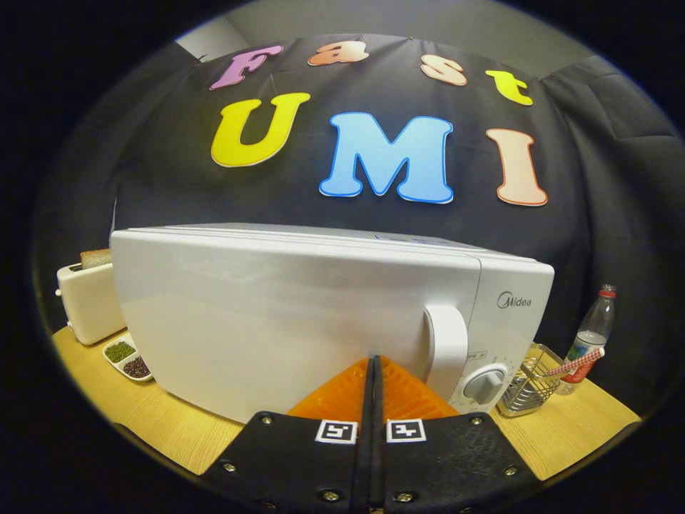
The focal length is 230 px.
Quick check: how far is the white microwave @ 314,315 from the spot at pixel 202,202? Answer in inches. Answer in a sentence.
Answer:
The distance separating the white microwave @ 314,315 and the spot at pixel 202,202 is roughly 25 in.
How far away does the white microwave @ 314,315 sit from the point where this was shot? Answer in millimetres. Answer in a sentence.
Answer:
The white microwave @ 314,315 lies at roughly 123 mm from the camera.
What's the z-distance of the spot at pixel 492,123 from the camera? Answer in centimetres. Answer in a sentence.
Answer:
The spot at pixel 492,123 appears at a camera distance of 49 cm.
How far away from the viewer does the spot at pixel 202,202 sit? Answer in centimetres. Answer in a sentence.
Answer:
In camera coordinates, the spot at pixel 202,202 has a depth of 56 cm.
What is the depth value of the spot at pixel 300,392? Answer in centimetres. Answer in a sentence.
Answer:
The z-distance from the camera to the spot at pixel 300,392 is 13 cm.
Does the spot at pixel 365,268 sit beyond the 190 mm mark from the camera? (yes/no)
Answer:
No.
